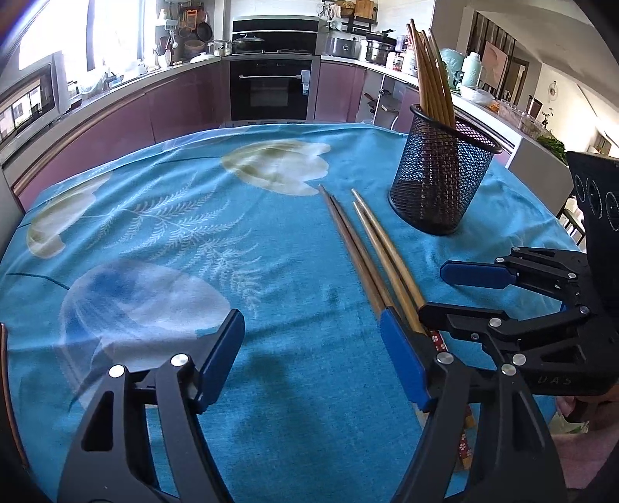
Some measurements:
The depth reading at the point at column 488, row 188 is 28.7 centimetres.
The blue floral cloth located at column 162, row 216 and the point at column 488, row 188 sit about 42.6 centimetres from each other.
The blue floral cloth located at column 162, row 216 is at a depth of 18.0 centimetres.
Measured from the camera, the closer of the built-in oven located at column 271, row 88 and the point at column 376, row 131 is the point at column 376, row 131.
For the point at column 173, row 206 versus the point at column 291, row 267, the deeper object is the point at column 173, row 206.
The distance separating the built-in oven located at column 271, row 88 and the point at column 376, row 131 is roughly 207.2 centimetres.
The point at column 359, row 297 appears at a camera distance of 15.1 centimetres.
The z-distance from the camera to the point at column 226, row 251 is 16.4 centimetres.
